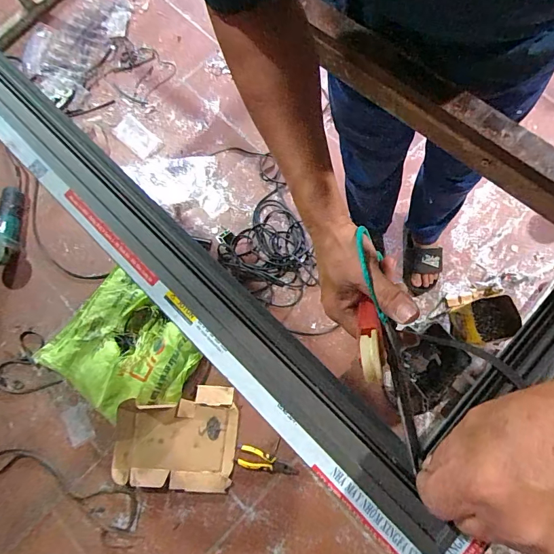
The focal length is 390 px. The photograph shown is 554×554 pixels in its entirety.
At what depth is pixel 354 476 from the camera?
10.82 inches

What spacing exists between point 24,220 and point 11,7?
1.037 m

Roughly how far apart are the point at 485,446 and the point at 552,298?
0.588 feet

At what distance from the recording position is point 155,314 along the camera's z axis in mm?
1209

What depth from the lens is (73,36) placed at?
5.282 feet

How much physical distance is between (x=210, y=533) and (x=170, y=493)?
153mm

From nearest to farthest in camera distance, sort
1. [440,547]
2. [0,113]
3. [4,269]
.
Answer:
[440,547]
[0,113]
[4,269]

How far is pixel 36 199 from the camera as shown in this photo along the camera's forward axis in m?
1.435

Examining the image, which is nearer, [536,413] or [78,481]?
[536,413]

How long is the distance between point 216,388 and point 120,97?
1140 mm

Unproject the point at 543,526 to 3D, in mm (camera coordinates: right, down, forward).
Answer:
(139, 129, 194)

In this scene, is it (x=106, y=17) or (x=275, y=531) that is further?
(x=106, y=17)

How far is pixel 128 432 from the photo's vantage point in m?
1.156

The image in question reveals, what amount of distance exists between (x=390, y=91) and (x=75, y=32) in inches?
67.12

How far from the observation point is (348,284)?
35.1 centimetres

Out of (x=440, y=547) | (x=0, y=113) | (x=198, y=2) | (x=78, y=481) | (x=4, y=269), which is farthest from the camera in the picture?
(x=198, y=2)

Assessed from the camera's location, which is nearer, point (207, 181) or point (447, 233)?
point (447, 233)

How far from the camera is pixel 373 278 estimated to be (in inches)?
12.99

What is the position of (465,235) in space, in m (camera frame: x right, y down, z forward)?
(0.598, -0.134, 1.168)

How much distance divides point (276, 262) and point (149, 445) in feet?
2.097

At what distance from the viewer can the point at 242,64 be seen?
1.190ft

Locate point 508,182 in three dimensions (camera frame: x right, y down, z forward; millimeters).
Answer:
(247, -100, 385)

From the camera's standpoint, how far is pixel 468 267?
1146 millimetres
